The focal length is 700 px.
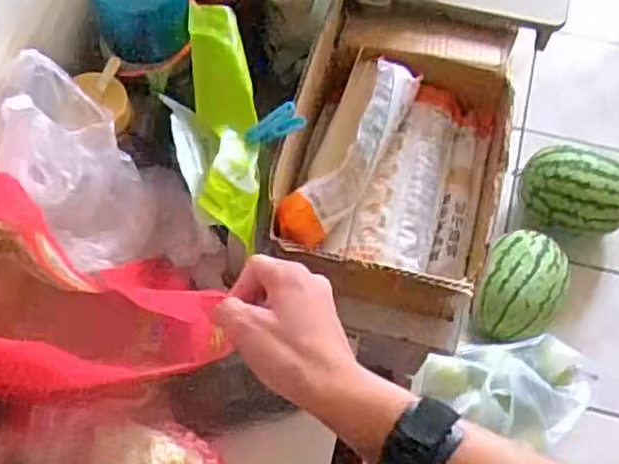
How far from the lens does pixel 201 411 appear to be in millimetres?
742

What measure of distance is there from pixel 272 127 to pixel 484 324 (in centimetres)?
80.1

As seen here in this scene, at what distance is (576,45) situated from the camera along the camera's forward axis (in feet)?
4.842

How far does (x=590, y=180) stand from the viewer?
4.185ft

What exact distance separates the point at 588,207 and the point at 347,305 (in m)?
0.705

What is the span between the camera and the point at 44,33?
0.619 metres

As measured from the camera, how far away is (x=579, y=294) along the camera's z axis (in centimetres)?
140.8

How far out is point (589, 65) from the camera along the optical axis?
1.467 meters

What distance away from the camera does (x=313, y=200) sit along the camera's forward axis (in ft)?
2.389

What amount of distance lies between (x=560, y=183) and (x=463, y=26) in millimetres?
591

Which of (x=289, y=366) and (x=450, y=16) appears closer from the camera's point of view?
(x=289, y=366)

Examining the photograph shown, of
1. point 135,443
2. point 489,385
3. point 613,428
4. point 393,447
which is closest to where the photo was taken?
point 393,447

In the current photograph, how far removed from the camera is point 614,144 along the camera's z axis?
1469 mm

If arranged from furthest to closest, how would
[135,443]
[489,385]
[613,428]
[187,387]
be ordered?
[613,428] → [489,385] → [187,387] → [135,443]

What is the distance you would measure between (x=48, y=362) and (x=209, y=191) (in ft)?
0.604

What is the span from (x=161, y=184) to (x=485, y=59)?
1.263 ft

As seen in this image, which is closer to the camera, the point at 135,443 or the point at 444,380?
the point at 135,443

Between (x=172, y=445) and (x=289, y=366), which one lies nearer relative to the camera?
(x=289, y=366)

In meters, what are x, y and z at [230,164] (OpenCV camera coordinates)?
(-0.067, -0.058, 0.597)

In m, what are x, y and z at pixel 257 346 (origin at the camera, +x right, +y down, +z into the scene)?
(-0.033, 0.073, 0.443)

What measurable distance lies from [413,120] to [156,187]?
297 mm

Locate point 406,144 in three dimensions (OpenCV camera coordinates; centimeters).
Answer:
(10.8, -9.7, 77.3)

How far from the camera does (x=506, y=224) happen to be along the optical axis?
1.423 m
